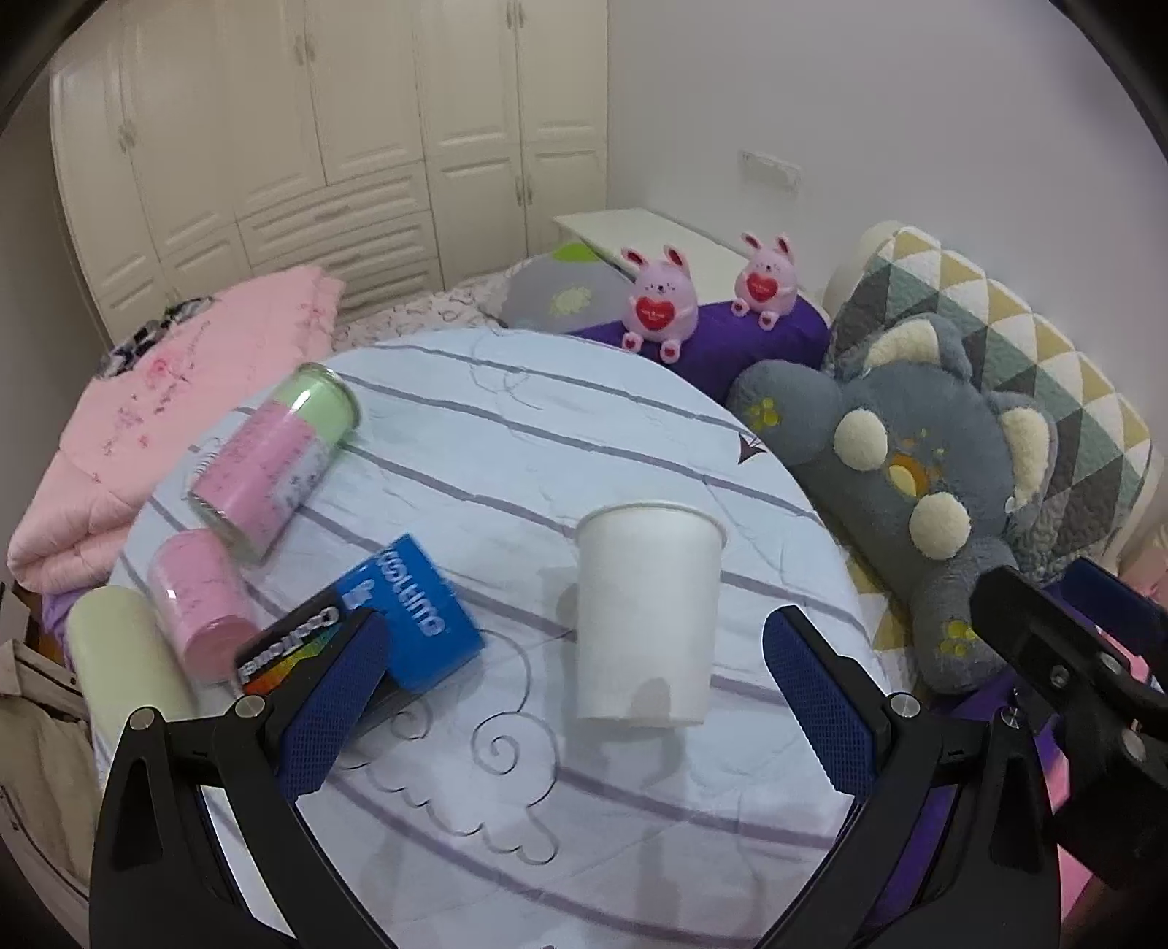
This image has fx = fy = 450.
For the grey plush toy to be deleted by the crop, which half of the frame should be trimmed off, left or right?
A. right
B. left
A
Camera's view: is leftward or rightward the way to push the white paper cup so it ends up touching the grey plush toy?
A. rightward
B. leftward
A
